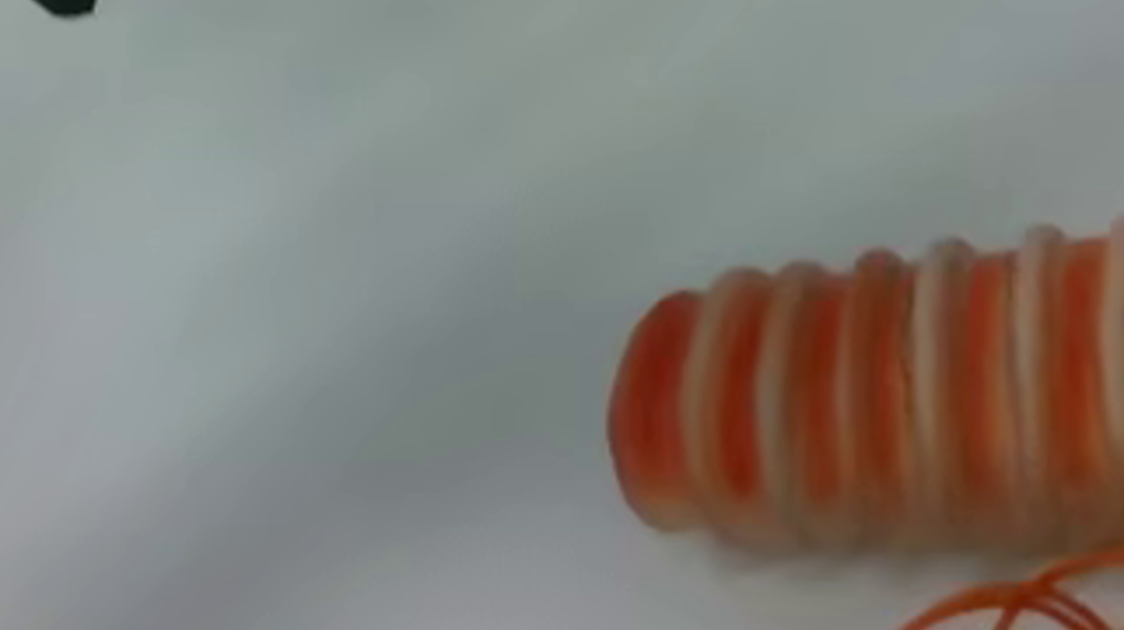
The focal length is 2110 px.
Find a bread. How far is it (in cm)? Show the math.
Pixel: (1006, 379)
Opposite edges: (985, 250), (1013, 553)
Span in the image = sqrt((1013 - 985)^2 + (553 - 250)^2) = 304 px
Actual span: about 5.4 cm
Distance = focal length * actual span / span in the image = 2110 * 5.4 / 304 = 37.5 cm
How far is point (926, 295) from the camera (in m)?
0.389
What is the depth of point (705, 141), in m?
0.532
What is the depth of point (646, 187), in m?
0.528
